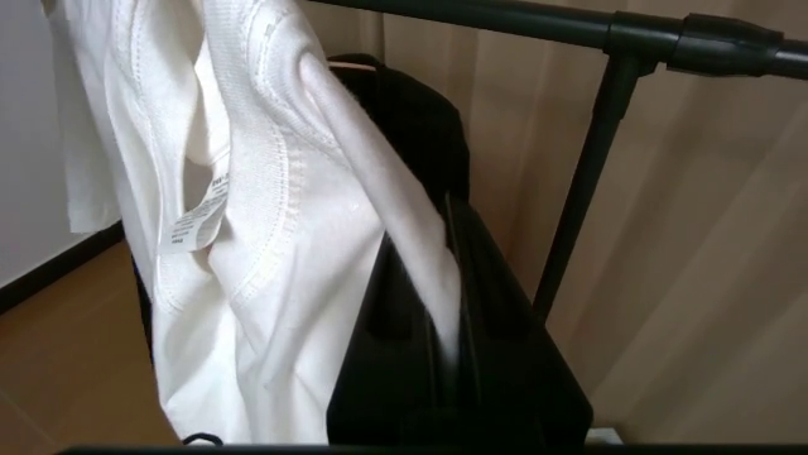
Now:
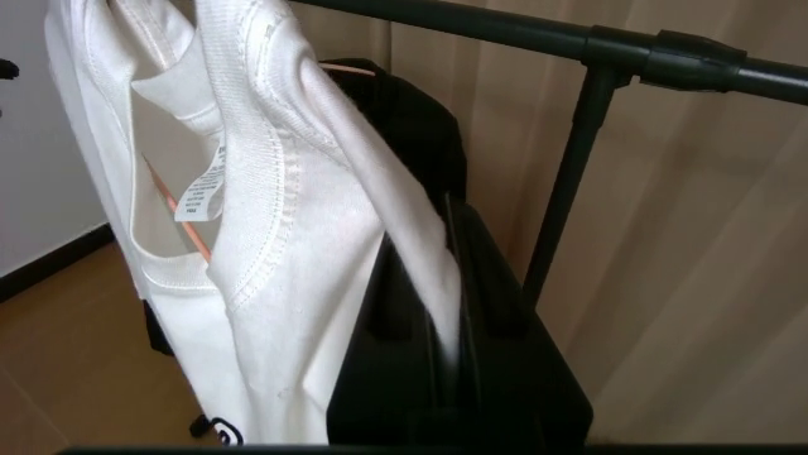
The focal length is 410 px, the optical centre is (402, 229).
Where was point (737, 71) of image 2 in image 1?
[775, 53]
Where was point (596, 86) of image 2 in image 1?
[619, 76]
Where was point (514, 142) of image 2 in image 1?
[512, 134]
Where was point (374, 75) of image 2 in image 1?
[374, 69]
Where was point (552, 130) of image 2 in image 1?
[551, 121]
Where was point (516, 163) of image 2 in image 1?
[515, 155]
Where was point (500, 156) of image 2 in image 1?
[498, 148]
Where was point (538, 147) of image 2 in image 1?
[537, 138]
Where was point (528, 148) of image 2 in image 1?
[527, 140]
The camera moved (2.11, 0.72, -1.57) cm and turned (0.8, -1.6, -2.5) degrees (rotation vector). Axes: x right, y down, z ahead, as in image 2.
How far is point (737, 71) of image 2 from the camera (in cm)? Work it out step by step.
Match in image 1: (775, 53)
Lens distortion: small
With the camera's turn undone = (775, 53) rotated by (-0.8, 1.6, 2.5) degrees = (802, 72)
Shift in x = 802 - 737 = 65 px
Pixels from centre = 802 - 402 = 400 px
Depth = (focal length * move right - pixels from centre * move ahead) / shift = (410 * 2.11 - 400 * (-1.57)) / 65 = (865.1 - (-628)) / 65 = 1493.1 / 65 = 23.0 cm
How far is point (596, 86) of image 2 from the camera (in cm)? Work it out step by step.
Match in image 1: (619, 76)
Lens distortion: small
With the camera's turn undone = (619, 76) rotated by (-0.8, 1.6, 2.5) degrees = (639, 90)
Shift in x = 639 - 596 = 43 px
Pixels from centre = 639 - 402 = 237 px
Depth = (focal length * move right - pixels from centre * move ahead) / shift = (410 * 2.11 - 237 * (-1.57)) / 43 = (865.1 - (-372.09)) / 43 = 1237.19 / 43 = 28.8 cm
